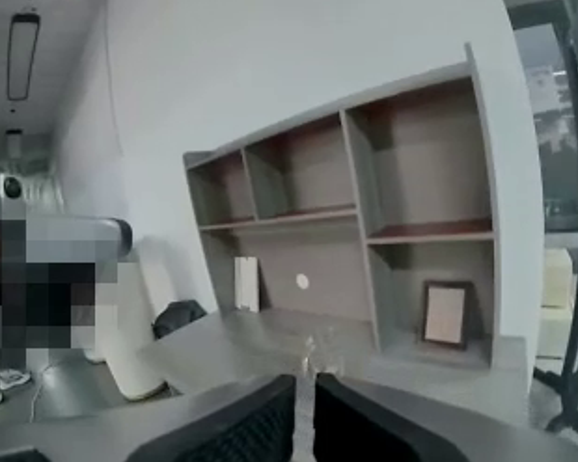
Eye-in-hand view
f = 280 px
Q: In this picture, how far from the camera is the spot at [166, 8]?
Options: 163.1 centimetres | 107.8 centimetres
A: 107.8 centimetres
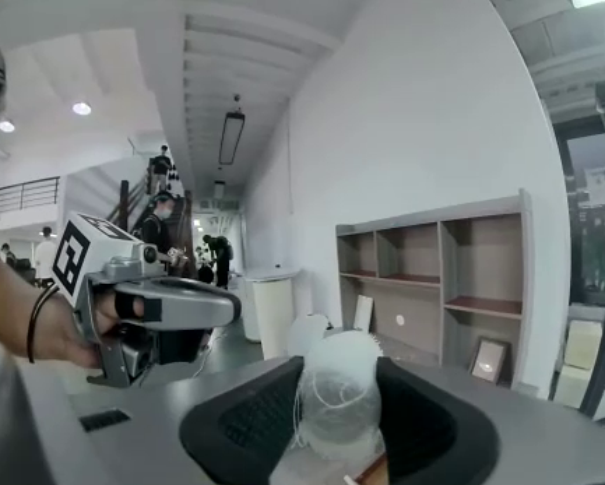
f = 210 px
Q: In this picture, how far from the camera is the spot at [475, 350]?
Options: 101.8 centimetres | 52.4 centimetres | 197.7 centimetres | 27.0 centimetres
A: 52.4 centimetres
